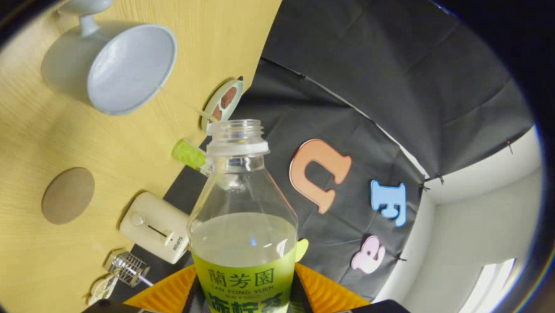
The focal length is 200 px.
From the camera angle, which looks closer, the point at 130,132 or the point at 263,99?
the point at 130,132

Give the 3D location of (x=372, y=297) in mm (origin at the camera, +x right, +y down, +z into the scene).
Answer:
(677, 975, 848)

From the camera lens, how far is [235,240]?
86 mm

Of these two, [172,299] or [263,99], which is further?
[263,99]

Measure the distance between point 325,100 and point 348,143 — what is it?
0.27 meters

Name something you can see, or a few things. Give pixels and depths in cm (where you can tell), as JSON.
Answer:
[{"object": "pale blue cup", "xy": [120, 69]}, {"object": "round patterned disc", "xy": [223, 101]}, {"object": "cream rectangular box", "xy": [155, 227], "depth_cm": 35.4}, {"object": "wooden table", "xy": [15, 144]}, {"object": "round brown coaster", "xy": [68, 195]}]

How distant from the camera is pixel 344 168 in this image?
92.5 cm

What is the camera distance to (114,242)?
1.143ft

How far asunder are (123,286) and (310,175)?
0.96m

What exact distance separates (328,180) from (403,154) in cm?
71.0

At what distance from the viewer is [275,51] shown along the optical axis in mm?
849

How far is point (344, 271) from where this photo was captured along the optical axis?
0.81 metres

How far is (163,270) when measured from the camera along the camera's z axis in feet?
1.72

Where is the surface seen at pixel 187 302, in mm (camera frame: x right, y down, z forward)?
(-46, 88, 70)

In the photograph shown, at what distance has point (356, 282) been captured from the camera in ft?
2.69

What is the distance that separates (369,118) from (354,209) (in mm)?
597

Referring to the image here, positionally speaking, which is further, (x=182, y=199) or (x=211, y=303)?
(x=182, y=199)

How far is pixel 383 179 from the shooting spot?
102.8 cm
